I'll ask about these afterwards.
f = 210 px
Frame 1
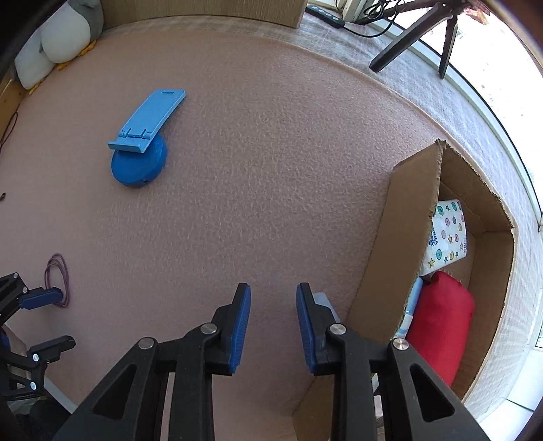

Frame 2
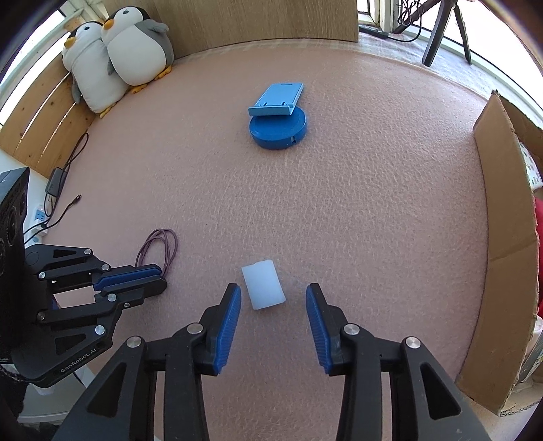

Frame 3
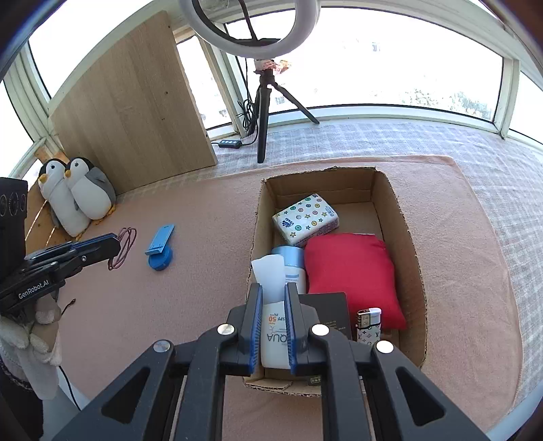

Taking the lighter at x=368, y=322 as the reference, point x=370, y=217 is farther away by 11 cm.
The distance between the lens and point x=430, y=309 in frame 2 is 11 cm.
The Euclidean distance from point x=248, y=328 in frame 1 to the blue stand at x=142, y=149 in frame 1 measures 15 cm.
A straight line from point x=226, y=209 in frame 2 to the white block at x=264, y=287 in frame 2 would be 7 cm long.
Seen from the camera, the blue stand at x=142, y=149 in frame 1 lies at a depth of 12 cm.
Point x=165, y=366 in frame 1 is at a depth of 6 cm.
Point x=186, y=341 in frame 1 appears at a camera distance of 7 cm.
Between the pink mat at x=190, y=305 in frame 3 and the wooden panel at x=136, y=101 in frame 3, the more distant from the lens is the wooden panel.
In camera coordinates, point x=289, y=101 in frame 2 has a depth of 16 cm.
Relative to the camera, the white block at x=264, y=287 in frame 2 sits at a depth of 13 cm.
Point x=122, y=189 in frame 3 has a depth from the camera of 53 cm.
